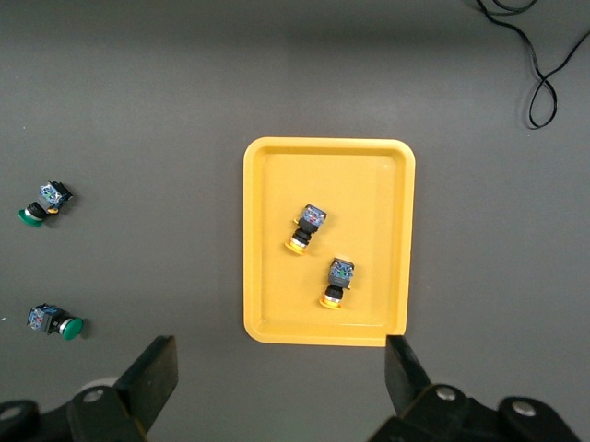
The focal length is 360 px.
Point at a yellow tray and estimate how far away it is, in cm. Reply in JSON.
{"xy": [359, 180], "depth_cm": 57.9}
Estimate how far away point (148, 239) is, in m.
0.610
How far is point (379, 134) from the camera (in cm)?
57.1
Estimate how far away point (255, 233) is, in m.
0.583
